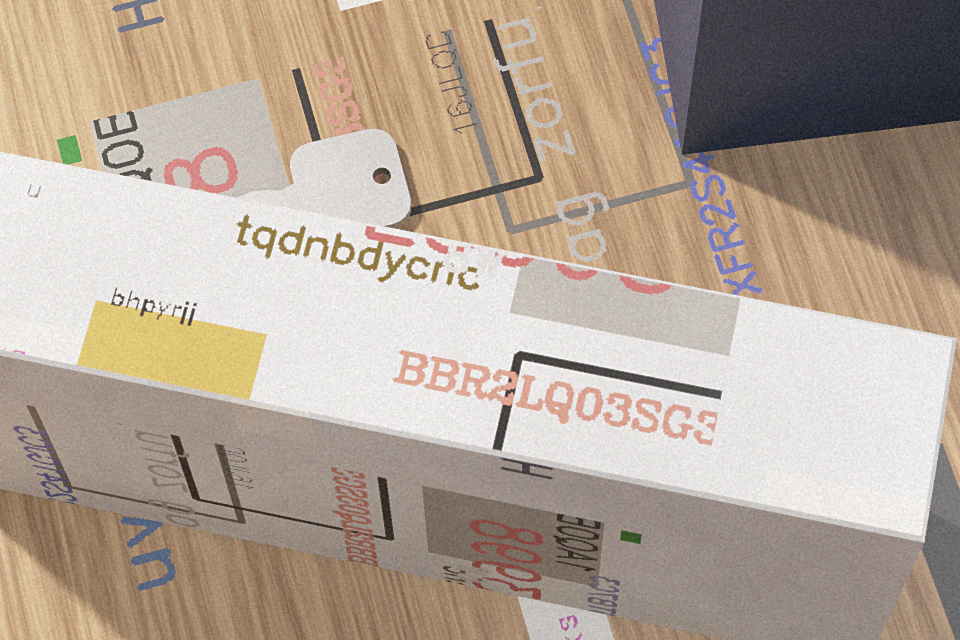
Give the depth of the spot at (651, 270) relative to the camera. Its depth is about 55.7 cm.
what is distance of the spot at (409, 404) to the camera I'd estimate 45.7 cm.
Looking at this photo, what's the depth of the spot at (333, 292)? Roughly 46.5 cm from the viewpoint.
what's the real distance the spot at (201, 348) to the spot at (480, 507) About 6.1 cm.
